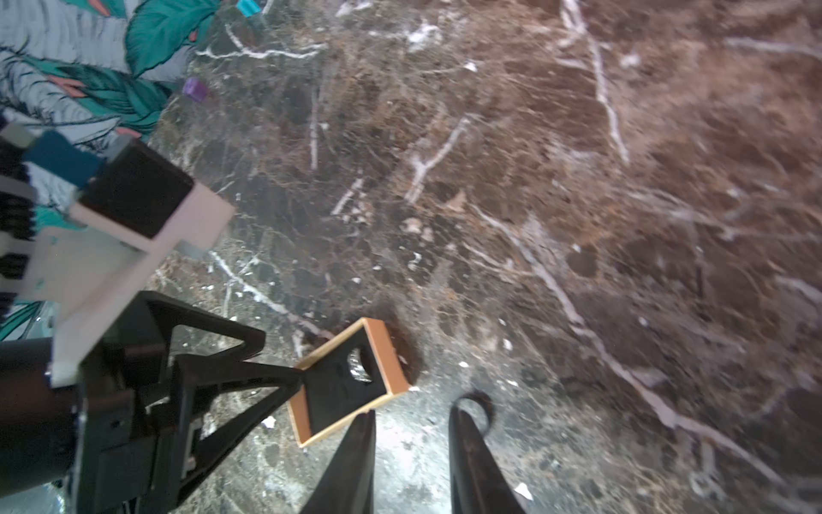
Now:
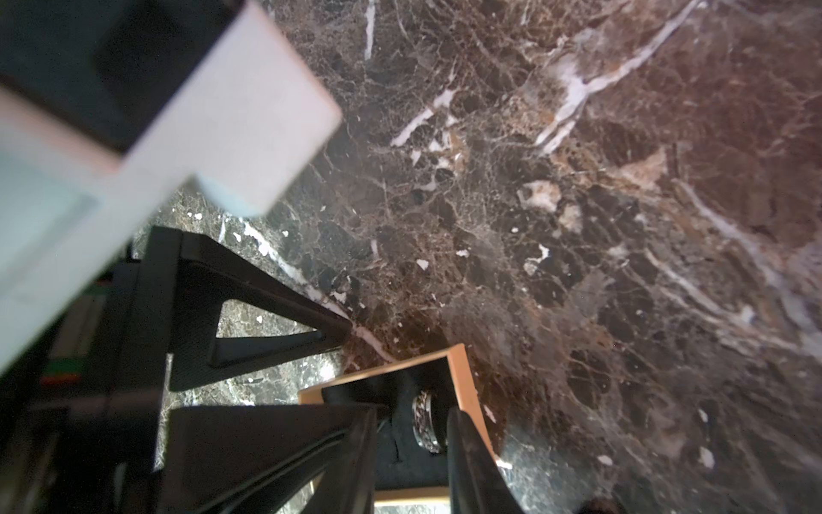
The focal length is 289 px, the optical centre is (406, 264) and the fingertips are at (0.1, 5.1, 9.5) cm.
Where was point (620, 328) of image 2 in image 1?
[458, 287]
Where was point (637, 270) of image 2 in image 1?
[461, 253]
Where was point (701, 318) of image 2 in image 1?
[492, 270]
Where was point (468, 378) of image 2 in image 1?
[383, 336]
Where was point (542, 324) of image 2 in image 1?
[422, 297]
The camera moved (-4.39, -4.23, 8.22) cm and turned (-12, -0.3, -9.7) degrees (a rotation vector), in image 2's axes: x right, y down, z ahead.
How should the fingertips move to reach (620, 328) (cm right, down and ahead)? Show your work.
Match in image 1: (458, 287)
Lens distortion: small
Corrected for the turn = (458, 287) rotated by (12, 0.3, 9.7) degrees = (460, 235)
Shift in x = 460 - 620 = -160 px
Pixels from centre = 460 - 406 = 54 px
Depth = (focal length * move right - pixels from centre * move ahead) / shift = (289 * (-4.39) - 54 * 8.22) / (-160) = (-1268.71 - 443.88) / (-160) = -1712.59 / (-160) = 10.7 cm
Right of the camera: about 7.9 cm
Down from the camera: about 2.2 cm
Offset = (right, down, depth) - fingertips = (7.9, 2.2, 10.7) - (0.1, 5.1, 9.5) = (7.8, -2.9, 1.2) cm
Would closing now pinch that exact spot? no
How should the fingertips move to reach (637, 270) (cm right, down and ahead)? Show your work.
Match in image 1: (461, 253)
Lens distortion: small
Corrected for the turn = (461, 253) rotated by (12, 0.3, 9.7) degrees = (470, 201)
Shift in x = 470 - 637 = -167 px
Pixels from centre = 470 - 406 = 64 px
Depth = (focal length * move right - pixels from centre * move ahead) / shift = (289 * (-4.39) - 64 * 8.22) / (-167) = (-1268.71 - 526.08) / (-167) = -1794.79 / (-167) = 10.7 cm
Right of the camera = (x - centre x) * depth / focal length = (637 - 406) * 10.7 / 289 = 8.6 cm
Down from the camera = (y - centre y) * depth / focal length = (270 - 264) * 10.7 / 289 = 0.2 cm
Offset = (right, down, depth) - fingertips = (8.6, 0.2, 10.7) - (0.1, 5.1, 9.5) = (8.5, -4.9, 1.2) cm
Would closing now pinch that exact spot? no
